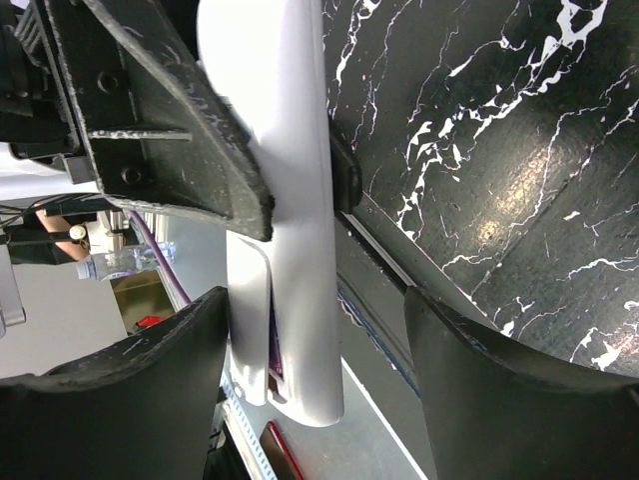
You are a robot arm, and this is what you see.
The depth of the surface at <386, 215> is 0.334 metres.
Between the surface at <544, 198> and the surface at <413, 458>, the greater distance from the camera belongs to the surface at <413, 458>.
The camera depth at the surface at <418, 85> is 0.283 metres.
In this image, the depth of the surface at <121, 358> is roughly 0.080 metres.
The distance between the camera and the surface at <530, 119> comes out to 0.226 metres.
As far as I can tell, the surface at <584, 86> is 0.202 metres from the camera.
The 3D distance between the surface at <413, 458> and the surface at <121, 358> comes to 0.344 metres.
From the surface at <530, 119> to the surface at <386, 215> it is 0.135 metres.
